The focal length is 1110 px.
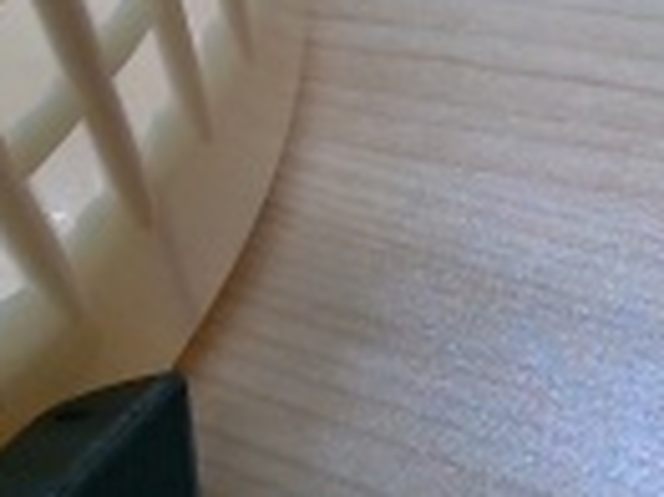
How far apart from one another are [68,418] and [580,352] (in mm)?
52

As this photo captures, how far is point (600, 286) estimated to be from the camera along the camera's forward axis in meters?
0.11

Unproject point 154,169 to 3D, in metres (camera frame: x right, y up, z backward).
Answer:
(-0.014, 0.006, -0.095)

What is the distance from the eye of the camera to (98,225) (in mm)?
92

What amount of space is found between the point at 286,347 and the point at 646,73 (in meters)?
0.05

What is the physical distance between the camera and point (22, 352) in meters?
0.09

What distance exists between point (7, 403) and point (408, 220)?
2.00 inches

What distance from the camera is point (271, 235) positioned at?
126 mm

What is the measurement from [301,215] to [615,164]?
0.04 m

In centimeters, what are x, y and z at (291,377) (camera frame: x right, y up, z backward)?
(-0.4, -1.3, -11.5)

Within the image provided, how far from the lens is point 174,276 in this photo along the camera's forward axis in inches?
3.98

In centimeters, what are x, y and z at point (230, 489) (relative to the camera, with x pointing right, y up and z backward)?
(-1.0, -2.4, -10.9)

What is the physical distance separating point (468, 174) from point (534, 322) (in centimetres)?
2.1

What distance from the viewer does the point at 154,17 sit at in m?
0.09

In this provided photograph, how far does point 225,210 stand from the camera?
117 mm

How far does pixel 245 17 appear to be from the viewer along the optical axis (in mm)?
105

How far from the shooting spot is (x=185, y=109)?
3.85 inches
